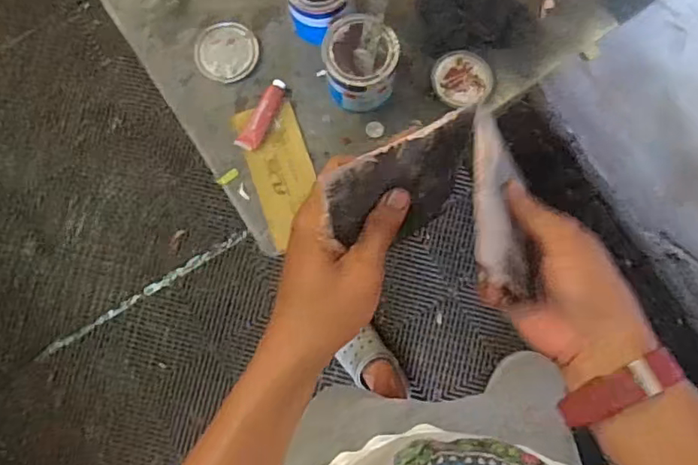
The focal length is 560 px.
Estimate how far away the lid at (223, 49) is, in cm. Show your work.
Edges: (193, 53), (260, 53)
True span ~ 10.8 cm
Span in pixels = 260 - 193 = 67 px
Distance = focal length * true span / span in pixels = 560 * 10.8 / 67 = 90.3 cm
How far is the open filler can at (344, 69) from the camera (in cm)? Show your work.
Edges: (360, 13), (360, 113)
True span ~ 14.9 cm
Span in pixels = 113 - 13 = 100 px
Distance = focal length * true span / span in pixels = 560 * 14.9 / 100 = 83.4 cm
